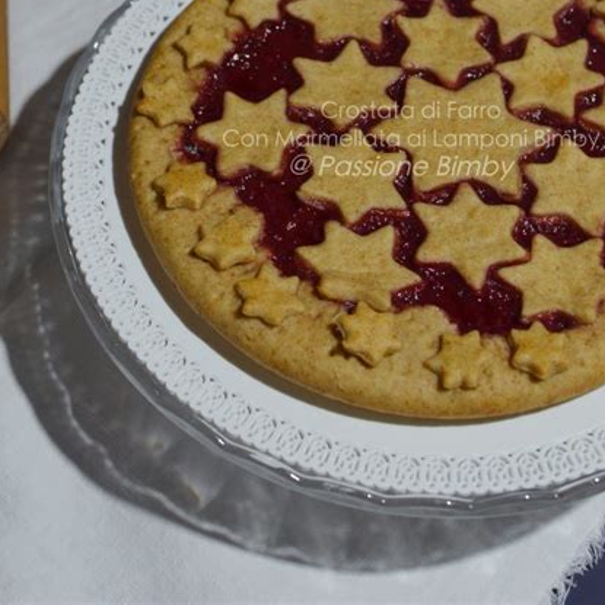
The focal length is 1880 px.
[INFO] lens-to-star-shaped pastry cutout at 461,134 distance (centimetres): 85.3
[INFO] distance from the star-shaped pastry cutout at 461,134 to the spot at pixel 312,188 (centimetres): 7.3
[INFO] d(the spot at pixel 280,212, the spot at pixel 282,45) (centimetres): 9.1
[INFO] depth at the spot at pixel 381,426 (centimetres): 80.7
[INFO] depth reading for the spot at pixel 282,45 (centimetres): 89.2
